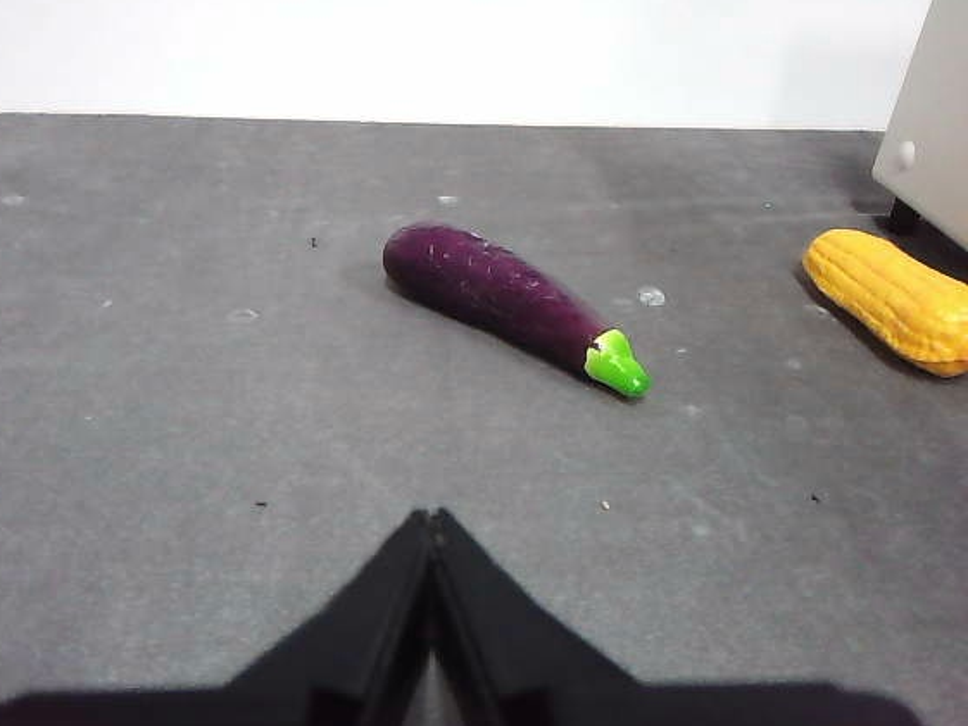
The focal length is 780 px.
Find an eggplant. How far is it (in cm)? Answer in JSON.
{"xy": [452, 271], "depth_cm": 40.6}
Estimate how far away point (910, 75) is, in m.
0.52
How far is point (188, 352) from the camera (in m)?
0.39
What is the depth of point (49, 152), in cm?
62.2
